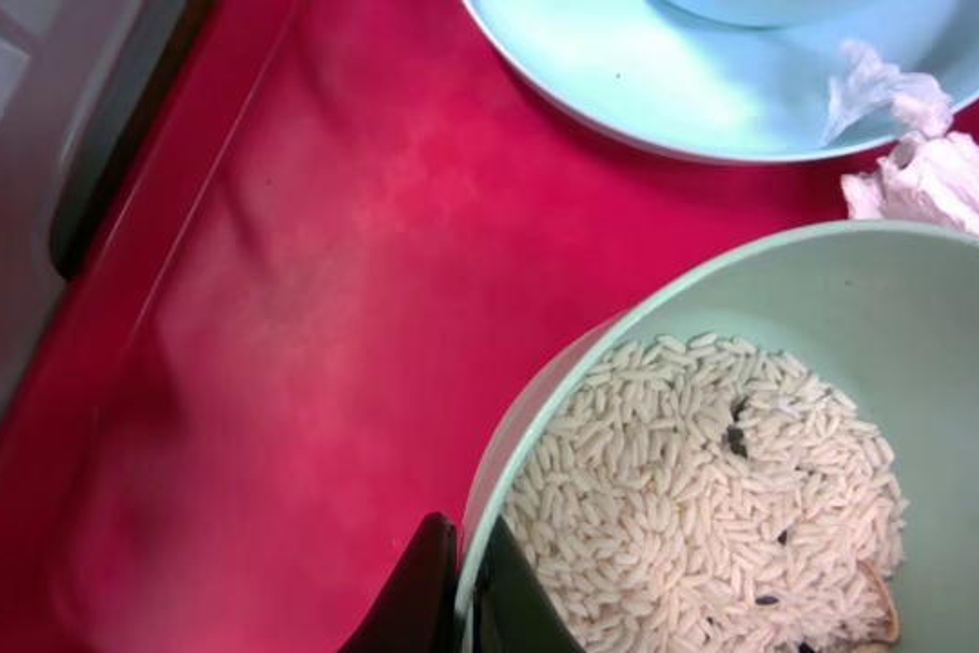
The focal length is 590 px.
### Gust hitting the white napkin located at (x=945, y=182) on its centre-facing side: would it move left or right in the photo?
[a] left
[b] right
[b] right

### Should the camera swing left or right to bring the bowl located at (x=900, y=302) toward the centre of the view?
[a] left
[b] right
[b] right

